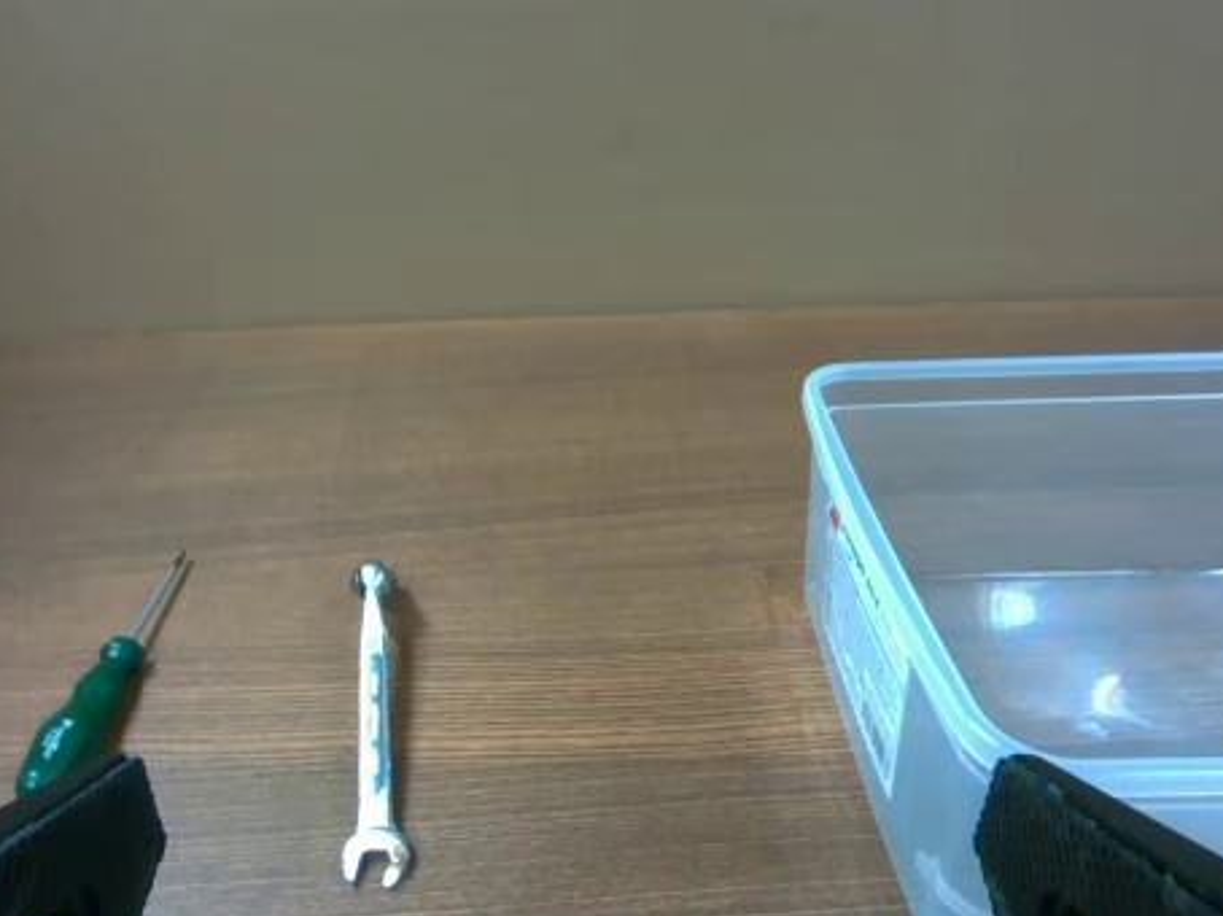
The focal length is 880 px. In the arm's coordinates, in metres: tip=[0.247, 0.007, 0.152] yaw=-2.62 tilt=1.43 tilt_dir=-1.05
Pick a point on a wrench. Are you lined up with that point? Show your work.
Wrench: pixel (378, 836)
Where the gripper would land, going straight down: below the picture
Error right in the picture ≈ -0.066 m
Error up in the picture ≈ 0.102 m
Picture right, in the arm's axes = (cos(yaw), sin(yaw)) = (cos(-2.62), sin(-2.62)) = (-0.867, -0.498)
Picture up, in the arm's axes = (-sin(yaw), cos(yaw)) = (0.498, -0.867)
Move = error right × picture right + error up × picture up = -0.066 × (-0.867, -0.498) + 0.102 × (0.498, -0.867) = (0.108, -0.056) m
Target = tip + move = (0.247, 0.007) + (0.108, -0.056) = (0.355, -0.049) m
Distance to move = √(0.108² + (-0.056)²) = 0.122 m
Lined up (within 0.02 m)? 0.122 ≥ 0.02, so no
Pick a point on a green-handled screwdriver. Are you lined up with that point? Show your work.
Green-handled screwdriver: pixel (74, 731)
Where the gripper would land, going straight down: below the picture
Error right in the picture ≈ -0.177 m
Error up in the picture ≈ 0.140 m
Picture right, in the arm's axes = (cos(yaw), sin(yaw)) = (cos(-2.62), sin(-2.62)) = (-0.867, -0.498)
Picture up, in the arm's axes = (-sin(yaw), cos(yaw)) = (0.498, -0.867)
Move = error right × picture right + error up × picture up = -0.177 × (-0.867, -0.498) + 0.140 × (0.498, -0.867) = (0.223, -0.033) m
Target = tip + move = (0.247, 0.007) + (0.223, -0.033) = (0.470, -0.026) m
Distance to move = √(0.223² + (-0.033)²) = 0.225 m
Lined up (within 0.02 m)? 0.225 ≥ 0.02, so no
